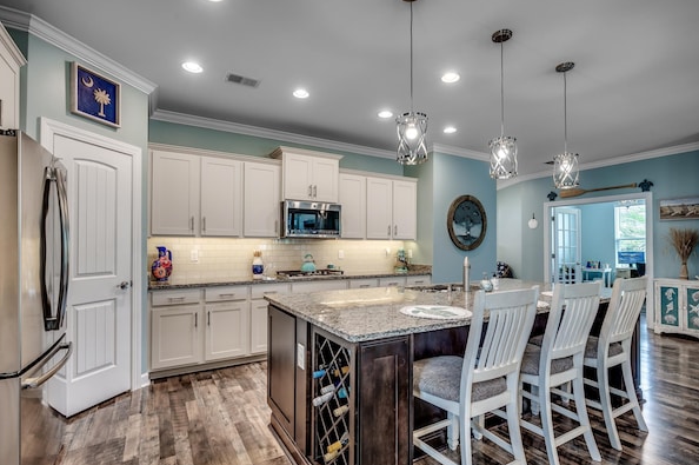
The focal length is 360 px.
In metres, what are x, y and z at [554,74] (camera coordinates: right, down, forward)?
(1.74, -1.34, 3.06)

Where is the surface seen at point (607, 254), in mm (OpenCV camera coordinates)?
(6172, 526, 8729)

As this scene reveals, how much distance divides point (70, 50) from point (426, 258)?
177 inches

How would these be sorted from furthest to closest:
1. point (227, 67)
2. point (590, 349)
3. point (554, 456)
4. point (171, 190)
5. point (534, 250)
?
point (534, 250), point (171, 190), point (227, 67), point (590, 349), point (554, 456)

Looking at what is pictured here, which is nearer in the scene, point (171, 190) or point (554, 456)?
point (554, 456)

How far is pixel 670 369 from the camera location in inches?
148

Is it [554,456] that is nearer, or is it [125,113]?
[554,456]

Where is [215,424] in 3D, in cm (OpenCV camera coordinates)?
(-95, 136, 262)

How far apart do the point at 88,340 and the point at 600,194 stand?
7.20 m

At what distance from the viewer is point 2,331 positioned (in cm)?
147

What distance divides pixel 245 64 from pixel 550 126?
142 inches

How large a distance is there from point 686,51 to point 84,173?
4.58m

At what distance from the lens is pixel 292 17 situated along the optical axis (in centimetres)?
231

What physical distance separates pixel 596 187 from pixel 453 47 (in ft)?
16.4

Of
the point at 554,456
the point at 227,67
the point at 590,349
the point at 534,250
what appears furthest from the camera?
the point at 534,250

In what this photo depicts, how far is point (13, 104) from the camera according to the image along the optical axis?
6.68 feet

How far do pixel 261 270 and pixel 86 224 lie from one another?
191cm

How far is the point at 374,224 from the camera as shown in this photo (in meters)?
5.16

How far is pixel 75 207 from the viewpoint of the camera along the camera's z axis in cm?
267

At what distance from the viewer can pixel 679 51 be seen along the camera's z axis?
2659mm

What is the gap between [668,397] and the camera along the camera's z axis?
3039mm

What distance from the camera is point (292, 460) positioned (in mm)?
2154

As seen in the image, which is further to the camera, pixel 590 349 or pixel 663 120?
pixel 663 120
